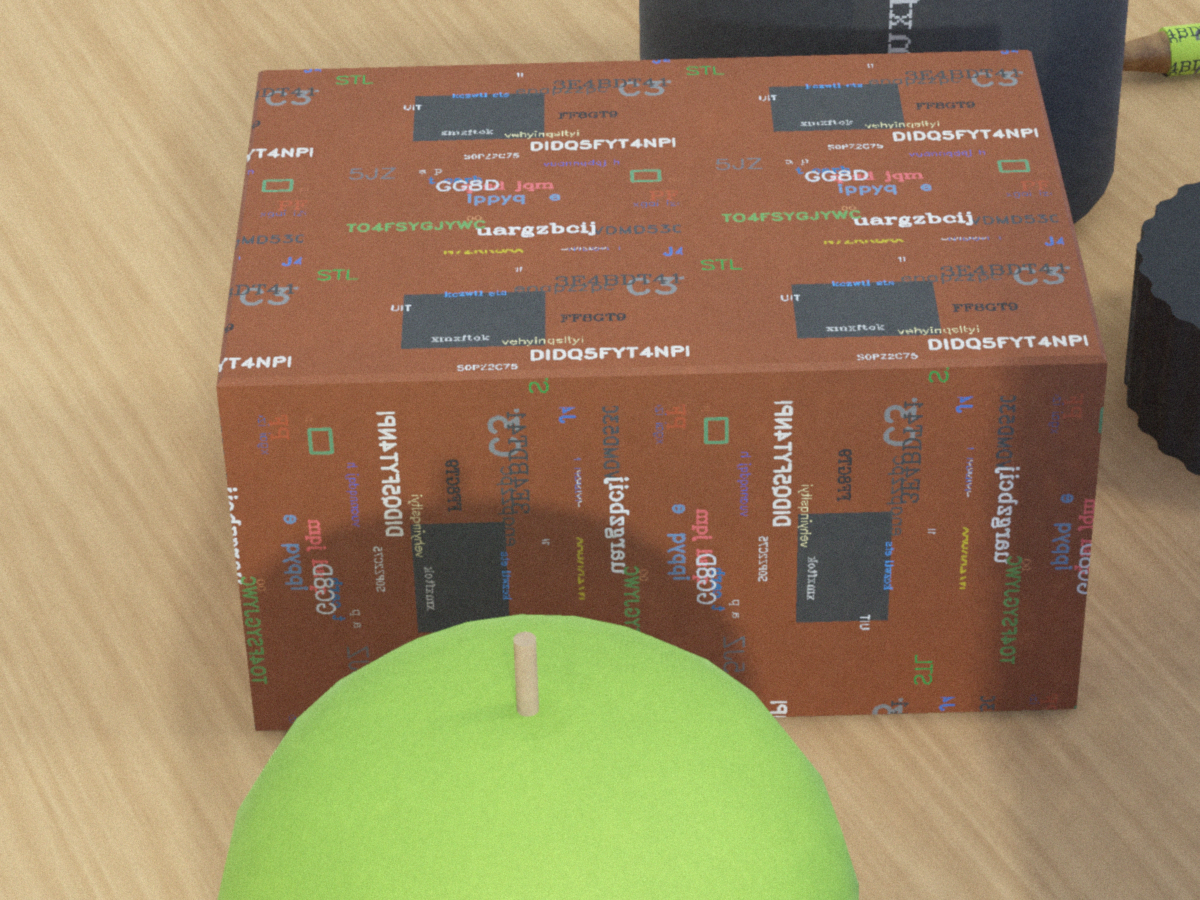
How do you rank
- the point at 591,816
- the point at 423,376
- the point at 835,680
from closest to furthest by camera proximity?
the point at 591,816
the point at 423,376
the point at 835,680

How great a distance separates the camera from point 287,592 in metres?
0.446

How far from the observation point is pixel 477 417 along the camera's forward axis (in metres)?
0.428

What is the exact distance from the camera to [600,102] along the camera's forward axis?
479mm

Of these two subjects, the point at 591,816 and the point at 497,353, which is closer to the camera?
the point at 591,816

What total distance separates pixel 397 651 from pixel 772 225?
4.08 inches

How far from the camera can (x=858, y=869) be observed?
1.434ft

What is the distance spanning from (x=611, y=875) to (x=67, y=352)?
0.221m

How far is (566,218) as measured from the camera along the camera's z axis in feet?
1.489

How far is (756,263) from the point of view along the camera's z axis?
444mm

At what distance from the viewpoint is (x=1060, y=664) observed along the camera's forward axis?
0.456 m

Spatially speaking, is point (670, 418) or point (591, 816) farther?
point (670, 418)

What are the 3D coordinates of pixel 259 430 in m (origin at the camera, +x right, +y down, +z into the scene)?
(-0.045, -0.003, 0.429)

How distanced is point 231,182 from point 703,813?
0.837ft

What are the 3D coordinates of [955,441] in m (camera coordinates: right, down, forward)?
(0.048, -0.001, 0.432)

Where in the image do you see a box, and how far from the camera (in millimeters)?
(667, 372), 425 millimeters

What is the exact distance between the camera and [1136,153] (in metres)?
0.582
